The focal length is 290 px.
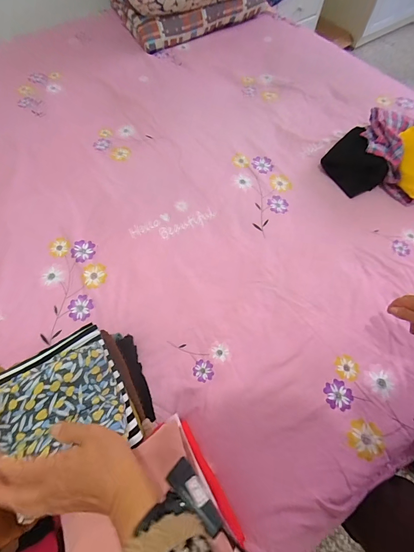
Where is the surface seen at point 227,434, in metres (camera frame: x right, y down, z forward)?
(0.038, 0.309, 0.641)

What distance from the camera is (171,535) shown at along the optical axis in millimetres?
291

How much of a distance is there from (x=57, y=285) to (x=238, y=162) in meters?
0.641

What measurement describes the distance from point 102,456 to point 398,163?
3.083 feet

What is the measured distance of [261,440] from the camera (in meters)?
0.641

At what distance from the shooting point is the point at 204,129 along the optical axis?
93.8cm

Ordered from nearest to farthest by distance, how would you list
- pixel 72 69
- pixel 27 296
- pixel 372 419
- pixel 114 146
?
pixel 372 419 → pixel 27 296 → pixel 114 146 → pixel 72 69

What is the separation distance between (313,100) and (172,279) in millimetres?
826

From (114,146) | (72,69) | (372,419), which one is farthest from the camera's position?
(72,69)

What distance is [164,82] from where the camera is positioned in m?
1.038

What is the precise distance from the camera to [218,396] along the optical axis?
66.4cm

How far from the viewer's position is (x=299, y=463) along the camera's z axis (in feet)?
2.065

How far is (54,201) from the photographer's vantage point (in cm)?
86.5

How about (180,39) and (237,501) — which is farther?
(180,39)

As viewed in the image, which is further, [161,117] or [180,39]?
[180,39]

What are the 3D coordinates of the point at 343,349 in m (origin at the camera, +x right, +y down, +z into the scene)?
(0.303, 0.154, 0.702)

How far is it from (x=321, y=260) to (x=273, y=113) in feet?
1.855

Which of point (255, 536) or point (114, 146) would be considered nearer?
point (255, 536)

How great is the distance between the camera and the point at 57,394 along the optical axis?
1.416 feet

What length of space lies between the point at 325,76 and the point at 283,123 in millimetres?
362

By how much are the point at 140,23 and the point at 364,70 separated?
3.046 ft

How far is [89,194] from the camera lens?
857 millimetres

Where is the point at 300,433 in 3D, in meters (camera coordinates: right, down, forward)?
(0.184, 0.306, 0.646)
